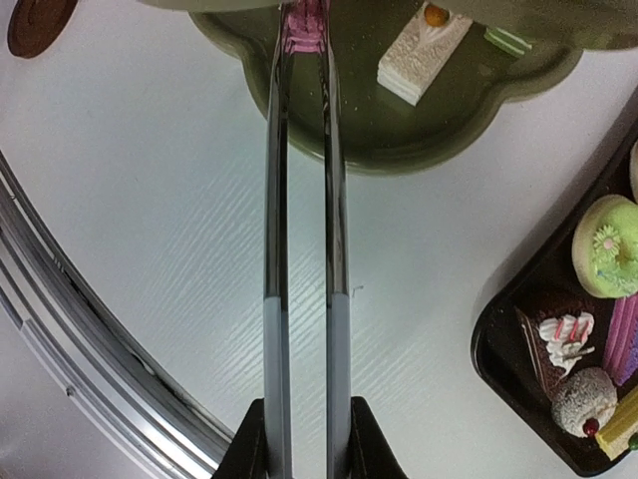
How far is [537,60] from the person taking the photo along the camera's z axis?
0.163 metres

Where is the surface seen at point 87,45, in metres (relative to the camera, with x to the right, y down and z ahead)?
(-0.192, -0.166, 0.217)

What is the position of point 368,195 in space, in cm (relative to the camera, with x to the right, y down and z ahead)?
(3.4, -2.7, 20.4)

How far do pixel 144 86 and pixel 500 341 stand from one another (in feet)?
1.021

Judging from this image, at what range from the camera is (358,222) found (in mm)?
207

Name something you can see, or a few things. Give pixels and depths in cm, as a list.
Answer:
- black tray (493, 364): 19.4 cm
- white slice (424, 50): 15.2 cm

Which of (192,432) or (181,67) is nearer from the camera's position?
(181,67)

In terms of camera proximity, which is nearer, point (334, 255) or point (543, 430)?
point (334, 255)

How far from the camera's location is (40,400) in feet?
0.904

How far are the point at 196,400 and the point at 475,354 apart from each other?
0.212 m

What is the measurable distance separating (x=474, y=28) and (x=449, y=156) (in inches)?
3.51

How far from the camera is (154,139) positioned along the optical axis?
0.719ft

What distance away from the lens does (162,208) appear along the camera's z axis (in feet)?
0.740

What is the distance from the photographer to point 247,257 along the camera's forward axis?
22.1 cm

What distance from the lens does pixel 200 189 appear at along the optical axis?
21.9 centimetres

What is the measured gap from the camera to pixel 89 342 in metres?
0.246

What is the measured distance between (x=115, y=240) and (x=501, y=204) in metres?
0.276

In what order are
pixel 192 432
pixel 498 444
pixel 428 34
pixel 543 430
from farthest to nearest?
1. pixel 192 432
2. pixel 498 444
3. pixel 543 430
4. pixel 428 34
